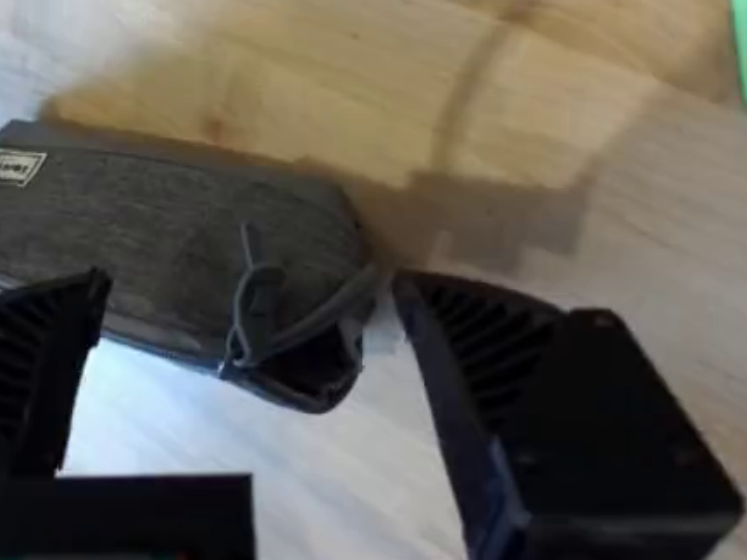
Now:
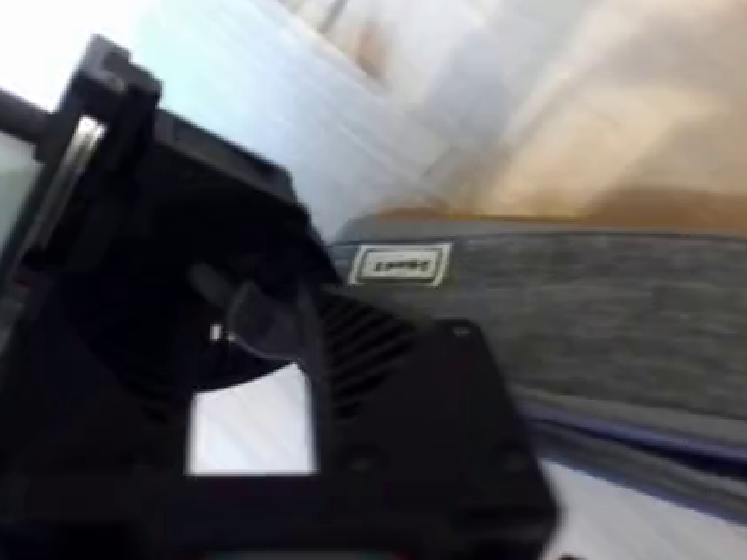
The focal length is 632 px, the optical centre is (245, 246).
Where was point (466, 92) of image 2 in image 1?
[23, 2]
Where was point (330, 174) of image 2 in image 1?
out of view
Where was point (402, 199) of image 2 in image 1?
[23, 101]
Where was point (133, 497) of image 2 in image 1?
on the gripper
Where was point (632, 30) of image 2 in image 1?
out of view
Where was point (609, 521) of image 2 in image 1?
hidden
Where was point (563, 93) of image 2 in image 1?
out of view
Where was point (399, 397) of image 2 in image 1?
on the gripper
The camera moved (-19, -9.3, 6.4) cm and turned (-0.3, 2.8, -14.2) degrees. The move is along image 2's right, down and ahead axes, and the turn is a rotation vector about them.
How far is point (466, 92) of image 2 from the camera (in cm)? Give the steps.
Same point in image 1: (23, 2)
Lens distortion: small
Without the rotation = (23, 2) rotated by (0.3, -2.8, 14.2) degrees = (56, -58)
Parallax in x = 56 - 466 = -410 px
Pixels from centre = 56 - 245 = -189 px
Depth = (focal length × move right - pixels from centre × move ahead) / parallax = (632 × (-19) - (-189) × 6.4) / (-410) = (-12008 - (-1209.6)) / (-410) = -10798.4 / (-410) = 26.3 cm
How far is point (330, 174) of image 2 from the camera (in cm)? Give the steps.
Same point in image 1: out of view, so can't triangulate
Depth by eye ≈ 30.5 cm
